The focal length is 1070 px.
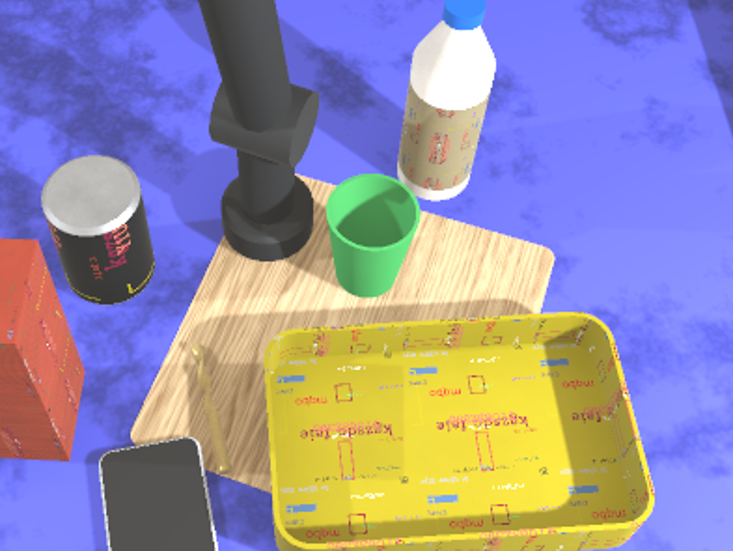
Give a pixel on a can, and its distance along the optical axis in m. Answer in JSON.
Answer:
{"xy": [99, 228], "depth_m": 0.764}

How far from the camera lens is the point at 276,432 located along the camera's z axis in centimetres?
80.4

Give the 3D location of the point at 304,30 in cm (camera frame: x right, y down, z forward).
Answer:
(-6.0, -23.6, 102.4)

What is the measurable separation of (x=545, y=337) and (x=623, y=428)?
9.5 cm

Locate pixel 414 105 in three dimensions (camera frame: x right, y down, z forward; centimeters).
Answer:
(3.8, -13.4, 84.4)

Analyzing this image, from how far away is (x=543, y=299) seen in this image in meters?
0.883

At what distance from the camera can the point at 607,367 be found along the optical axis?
32.48 inches

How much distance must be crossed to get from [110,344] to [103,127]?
8.74 inches

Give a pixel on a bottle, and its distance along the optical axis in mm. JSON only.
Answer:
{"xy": [446, 99], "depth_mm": 817}

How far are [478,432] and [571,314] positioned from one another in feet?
0.374

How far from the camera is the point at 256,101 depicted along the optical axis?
0.712 metres

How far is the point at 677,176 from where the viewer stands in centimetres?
95.8

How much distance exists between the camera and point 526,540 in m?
0.744

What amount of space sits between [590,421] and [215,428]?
283mm

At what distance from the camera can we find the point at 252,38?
0.638 metres

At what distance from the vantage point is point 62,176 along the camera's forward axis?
2.572 ft

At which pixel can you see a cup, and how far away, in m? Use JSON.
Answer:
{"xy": [370, 223], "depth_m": 0.870}
